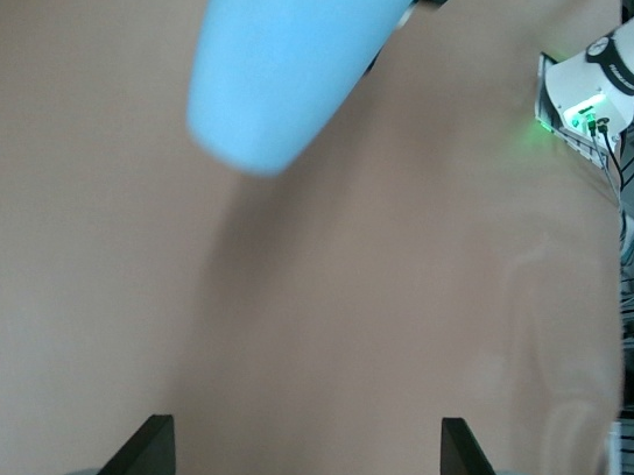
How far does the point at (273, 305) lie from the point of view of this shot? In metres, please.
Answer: Looks like 0.524 m.
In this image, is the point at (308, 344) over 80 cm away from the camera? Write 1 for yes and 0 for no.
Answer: 0
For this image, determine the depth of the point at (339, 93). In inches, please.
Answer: Around 8.1 in.
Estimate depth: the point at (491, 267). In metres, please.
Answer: It's roughly 0.697 m from the lens.
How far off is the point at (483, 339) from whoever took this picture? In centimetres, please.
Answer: 64.6 cm or so.
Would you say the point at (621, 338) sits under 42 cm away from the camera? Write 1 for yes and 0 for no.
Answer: 0
